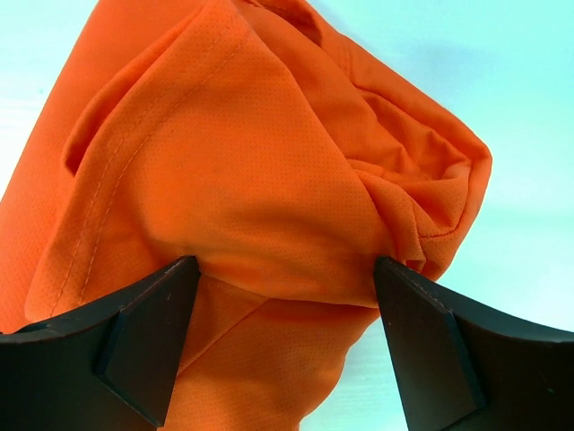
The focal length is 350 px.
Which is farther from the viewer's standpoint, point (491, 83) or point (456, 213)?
point (491, 83)

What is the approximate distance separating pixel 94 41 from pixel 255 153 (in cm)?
7.5

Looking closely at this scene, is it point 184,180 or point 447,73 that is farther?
point 447,73

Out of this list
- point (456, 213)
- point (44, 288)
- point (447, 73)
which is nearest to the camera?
point (44, 288)

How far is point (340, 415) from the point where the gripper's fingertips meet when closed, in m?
0.082

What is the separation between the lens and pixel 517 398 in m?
0.057

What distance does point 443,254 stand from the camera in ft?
0.475

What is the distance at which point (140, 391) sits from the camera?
0.305 ft

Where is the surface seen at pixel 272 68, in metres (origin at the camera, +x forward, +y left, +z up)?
(0.131, 0.004, 0.054)

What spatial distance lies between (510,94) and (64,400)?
207mm

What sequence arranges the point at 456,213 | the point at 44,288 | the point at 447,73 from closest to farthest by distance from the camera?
1. the point at 44,288
2. the point at 456,213
3. the point at 447,73

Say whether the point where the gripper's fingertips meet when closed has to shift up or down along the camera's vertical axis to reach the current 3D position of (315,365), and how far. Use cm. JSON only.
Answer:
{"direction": "down", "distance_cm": 4.1}

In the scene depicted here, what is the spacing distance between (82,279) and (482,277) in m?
0.178

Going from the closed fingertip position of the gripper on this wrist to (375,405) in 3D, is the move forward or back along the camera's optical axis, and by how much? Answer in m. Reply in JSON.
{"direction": "forward", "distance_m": 0.021}

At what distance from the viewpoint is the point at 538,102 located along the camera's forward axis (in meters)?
0.173

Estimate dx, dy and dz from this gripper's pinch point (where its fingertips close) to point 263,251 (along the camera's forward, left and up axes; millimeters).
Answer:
(-19, 8, 7)

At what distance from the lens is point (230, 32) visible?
127 millimetres

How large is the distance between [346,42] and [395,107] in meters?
0.034

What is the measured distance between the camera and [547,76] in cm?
17.3

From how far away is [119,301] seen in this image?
9.3cm

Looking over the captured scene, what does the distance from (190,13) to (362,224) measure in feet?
0.334

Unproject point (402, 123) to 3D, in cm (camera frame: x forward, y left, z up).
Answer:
(14.8, -5.0, 3.8)

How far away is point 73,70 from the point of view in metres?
0.132

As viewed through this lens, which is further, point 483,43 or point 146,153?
point 483,43

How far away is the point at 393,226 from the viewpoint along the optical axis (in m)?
0.136

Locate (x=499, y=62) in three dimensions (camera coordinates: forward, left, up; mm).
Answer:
(169, -104, 73)

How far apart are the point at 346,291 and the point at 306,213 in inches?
1.44
